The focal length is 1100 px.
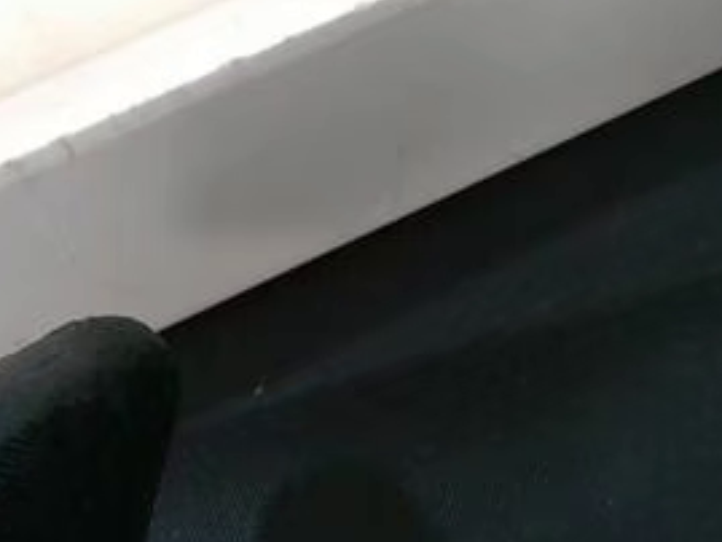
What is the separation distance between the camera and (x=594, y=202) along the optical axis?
13.9 cm

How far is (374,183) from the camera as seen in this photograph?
0.14m

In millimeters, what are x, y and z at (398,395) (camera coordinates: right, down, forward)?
(4, 14, 123)

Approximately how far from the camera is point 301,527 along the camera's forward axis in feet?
0.39

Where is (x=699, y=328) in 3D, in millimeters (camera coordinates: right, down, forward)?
(37, 6, 118)

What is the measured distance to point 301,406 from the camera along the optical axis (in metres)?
0.12

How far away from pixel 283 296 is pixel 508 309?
2.8 centimetres

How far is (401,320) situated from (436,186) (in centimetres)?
2.3

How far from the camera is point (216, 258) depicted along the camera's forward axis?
13.8 cm

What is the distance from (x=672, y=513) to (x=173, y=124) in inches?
2.61

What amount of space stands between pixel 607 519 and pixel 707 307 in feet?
0.09

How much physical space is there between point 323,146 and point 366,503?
0.139ft

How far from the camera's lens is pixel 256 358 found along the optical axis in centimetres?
12.7

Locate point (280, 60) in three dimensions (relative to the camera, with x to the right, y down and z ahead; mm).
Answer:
(-9, -23, 119)

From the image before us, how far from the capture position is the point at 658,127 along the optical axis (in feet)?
0.48

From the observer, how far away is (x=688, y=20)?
0.14 meters

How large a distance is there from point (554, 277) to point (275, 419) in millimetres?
36

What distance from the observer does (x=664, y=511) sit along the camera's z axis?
10.9 centimetres
